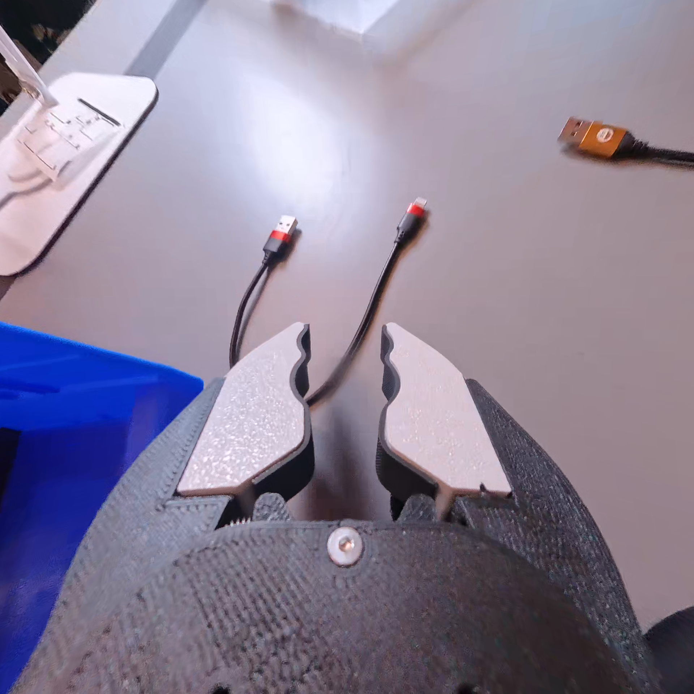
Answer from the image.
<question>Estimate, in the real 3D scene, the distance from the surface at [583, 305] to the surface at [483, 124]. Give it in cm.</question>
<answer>Somewhere around 13.5 centimetres.</answer>
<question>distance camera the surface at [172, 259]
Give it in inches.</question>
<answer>It's roughly 8.3 inches from the lens.</answer>
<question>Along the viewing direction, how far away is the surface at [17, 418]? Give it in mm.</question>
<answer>Around 163 millimetres.</answer>
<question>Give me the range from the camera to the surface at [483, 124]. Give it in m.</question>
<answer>Close to 0.189 metres.</answer>
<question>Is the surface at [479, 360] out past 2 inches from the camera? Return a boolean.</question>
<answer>true</answer>
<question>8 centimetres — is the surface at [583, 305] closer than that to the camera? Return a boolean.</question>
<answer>false</answer>
